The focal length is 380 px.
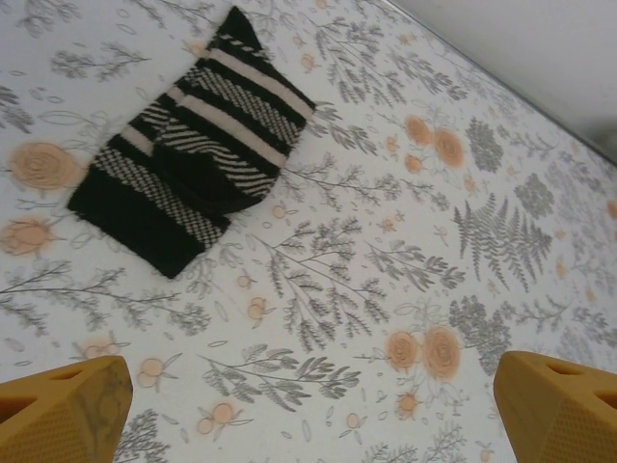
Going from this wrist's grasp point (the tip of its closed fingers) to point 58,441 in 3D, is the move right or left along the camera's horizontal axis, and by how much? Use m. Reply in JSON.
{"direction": "left", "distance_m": 0.047}

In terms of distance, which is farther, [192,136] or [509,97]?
[509,97]

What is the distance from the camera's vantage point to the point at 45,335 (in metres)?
0.185

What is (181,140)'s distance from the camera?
0.755 ft

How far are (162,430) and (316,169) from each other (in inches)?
7.70

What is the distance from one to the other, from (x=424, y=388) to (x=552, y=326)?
0.191m

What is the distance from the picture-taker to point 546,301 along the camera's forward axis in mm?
390

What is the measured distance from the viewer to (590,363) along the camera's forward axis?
403 mm

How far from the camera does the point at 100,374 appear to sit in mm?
83

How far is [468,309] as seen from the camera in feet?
1.087

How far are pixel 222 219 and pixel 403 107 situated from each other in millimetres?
215

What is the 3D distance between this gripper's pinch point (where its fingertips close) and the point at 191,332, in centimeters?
14.3

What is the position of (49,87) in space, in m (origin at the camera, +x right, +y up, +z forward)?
(-0.144, 0.081, 0.212)

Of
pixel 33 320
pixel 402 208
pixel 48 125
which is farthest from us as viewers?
pixel 402 208

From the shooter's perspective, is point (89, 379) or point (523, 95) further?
point (523, 95)

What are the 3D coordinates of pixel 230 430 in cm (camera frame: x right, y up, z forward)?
(-4.2, -11.4, 21.5)

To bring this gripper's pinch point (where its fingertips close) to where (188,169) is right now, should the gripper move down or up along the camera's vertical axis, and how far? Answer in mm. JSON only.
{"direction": "up", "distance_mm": 72}

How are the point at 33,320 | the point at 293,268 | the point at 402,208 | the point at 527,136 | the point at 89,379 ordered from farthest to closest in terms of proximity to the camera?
the point at 527,136 > the point at 402,208 > the point at 293,268 > the point at 33,320 > the point at 89,379

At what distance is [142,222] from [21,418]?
15.8cm

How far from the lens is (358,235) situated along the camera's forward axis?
292 mm

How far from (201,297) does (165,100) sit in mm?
124

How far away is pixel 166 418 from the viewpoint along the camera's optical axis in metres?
0.201

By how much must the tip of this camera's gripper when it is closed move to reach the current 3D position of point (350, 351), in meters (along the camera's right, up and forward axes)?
(0.030, -0.049, 0.171)

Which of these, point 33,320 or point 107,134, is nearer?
point 33,320

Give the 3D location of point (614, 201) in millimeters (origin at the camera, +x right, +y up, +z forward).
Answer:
(432, 43, 523)

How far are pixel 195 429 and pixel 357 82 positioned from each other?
0.290m

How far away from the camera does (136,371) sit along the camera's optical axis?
0.655ft
